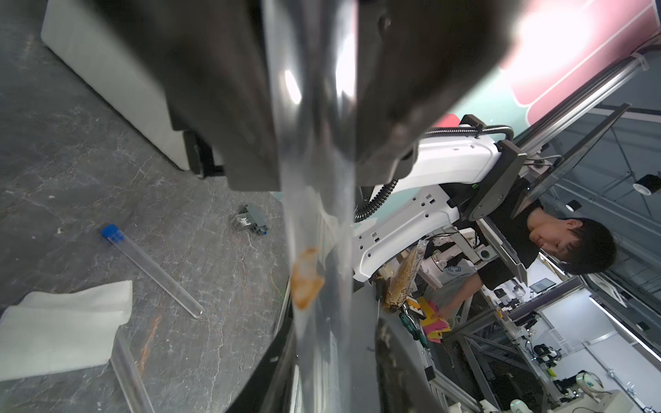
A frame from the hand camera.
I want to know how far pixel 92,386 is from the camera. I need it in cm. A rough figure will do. 21 centimetres.
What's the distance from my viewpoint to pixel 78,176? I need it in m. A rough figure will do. 0.31 metres.
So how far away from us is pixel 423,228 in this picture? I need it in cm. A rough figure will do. 37 centimetres.
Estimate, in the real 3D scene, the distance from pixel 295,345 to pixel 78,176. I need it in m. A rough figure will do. 0.41 metres.
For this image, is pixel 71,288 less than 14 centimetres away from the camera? No.
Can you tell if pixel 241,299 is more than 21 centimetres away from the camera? Yes.
